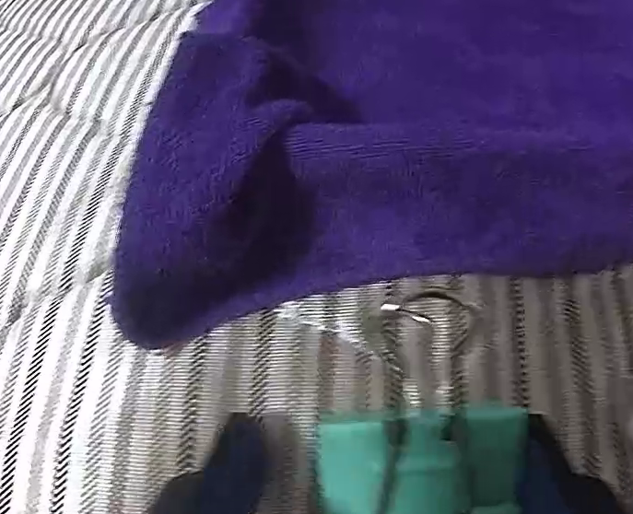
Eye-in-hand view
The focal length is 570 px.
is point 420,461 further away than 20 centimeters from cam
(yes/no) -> No.
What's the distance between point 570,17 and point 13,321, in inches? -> 9.5
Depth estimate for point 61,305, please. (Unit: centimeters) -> 15.1
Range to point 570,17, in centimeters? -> 21.3
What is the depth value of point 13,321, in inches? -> 5.9
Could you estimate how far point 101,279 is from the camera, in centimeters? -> 15.5
